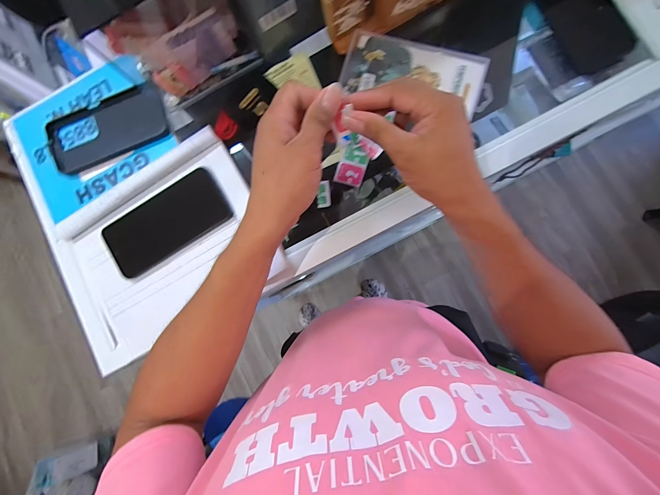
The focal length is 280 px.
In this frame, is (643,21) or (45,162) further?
(45,162)

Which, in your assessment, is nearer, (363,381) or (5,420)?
(363,381)

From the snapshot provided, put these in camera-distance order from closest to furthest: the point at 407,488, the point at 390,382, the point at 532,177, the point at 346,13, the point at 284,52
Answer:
the point at 407,488 < the point at 390,382 < the point at 346,13 < the point at 284,52 < the point at 532,177

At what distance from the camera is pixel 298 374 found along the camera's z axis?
27.4cm

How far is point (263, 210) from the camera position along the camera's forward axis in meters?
0.247

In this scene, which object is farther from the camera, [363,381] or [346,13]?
[346,13]

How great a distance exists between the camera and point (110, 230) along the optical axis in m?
0.384

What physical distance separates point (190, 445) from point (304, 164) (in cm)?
27.1

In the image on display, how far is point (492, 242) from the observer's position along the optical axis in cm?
27.5

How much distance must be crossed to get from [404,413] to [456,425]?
33 mm

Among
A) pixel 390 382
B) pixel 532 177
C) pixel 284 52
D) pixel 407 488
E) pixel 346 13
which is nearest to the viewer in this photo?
pixel 407 488

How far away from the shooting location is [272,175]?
23.9 cm

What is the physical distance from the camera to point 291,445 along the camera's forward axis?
19.2 centimetres

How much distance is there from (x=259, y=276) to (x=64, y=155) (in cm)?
36.5

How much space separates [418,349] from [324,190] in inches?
8.60

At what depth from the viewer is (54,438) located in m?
1.400

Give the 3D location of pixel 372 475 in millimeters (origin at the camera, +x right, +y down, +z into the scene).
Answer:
(25, 133, 165)

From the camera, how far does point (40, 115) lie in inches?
16.10

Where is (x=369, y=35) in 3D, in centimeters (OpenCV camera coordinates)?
(5.1, -27.4, 36.5)

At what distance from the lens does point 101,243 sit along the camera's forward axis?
37.4 centimetres

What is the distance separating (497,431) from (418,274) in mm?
1216

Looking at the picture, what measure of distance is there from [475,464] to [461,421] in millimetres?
25

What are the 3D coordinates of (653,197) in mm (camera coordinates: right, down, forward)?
(1400, -218, 1223)
